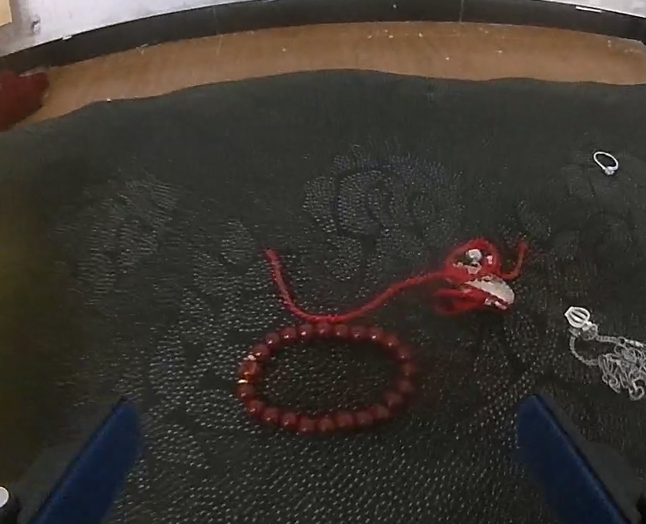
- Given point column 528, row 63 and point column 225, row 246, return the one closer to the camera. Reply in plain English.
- Between point column 528, row 63 and point column 225, row 246, the one closer to the camera is point column 225, row 246.
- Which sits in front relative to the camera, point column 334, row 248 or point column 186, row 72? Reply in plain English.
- Measured from the camera, the closer of point column 334, row 248 and point column 186, row 72 is point column 334, row 248.
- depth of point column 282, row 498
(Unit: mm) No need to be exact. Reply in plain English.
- The camera is separated from point column 282, row 498 by 168 millimetres.
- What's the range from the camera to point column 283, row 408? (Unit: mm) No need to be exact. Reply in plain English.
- The camera is separated from point column 283, row 408 by 191 millimetres.
